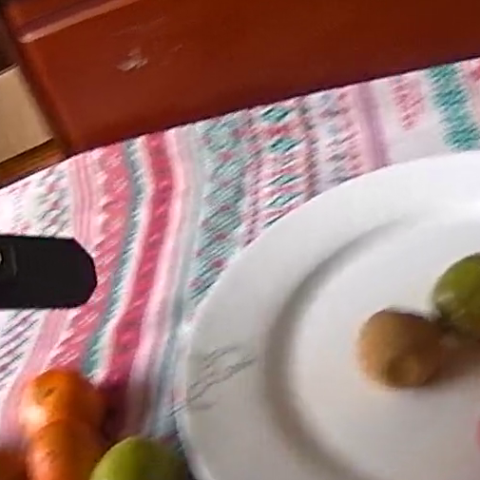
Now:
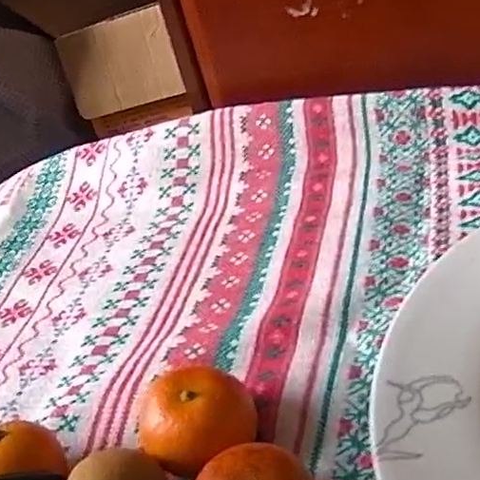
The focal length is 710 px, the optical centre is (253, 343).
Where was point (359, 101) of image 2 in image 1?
[189, 130]
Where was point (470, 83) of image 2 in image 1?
[281, 99]
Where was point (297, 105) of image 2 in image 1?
[141, 142]
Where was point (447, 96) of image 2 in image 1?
[259, 114]
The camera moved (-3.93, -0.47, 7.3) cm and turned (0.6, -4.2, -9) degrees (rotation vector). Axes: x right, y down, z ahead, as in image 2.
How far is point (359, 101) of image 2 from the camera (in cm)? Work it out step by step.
Same point in image 1: (189, 130)
Lens distortion: too large to triangulate
Depth by eye ~ 31.1 cm
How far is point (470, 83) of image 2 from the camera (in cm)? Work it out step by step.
Same point in image 1: (281, 99)
Lens distortion: too large to triangulate
Depth by eye ~ 31.1 cm
